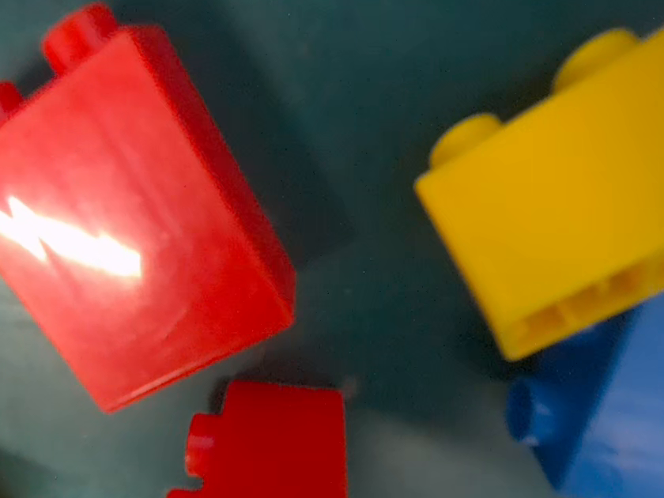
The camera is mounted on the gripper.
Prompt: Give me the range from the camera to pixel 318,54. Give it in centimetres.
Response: 7.5 cm

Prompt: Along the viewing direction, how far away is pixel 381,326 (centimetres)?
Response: 9.0 cm

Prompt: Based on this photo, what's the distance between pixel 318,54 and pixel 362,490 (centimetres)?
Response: 7.2 cm

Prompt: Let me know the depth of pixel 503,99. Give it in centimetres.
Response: 8.0 cm

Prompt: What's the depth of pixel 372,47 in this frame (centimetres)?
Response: 7.6 cm

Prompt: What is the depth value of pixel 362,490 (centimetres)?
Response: 10.1 cm

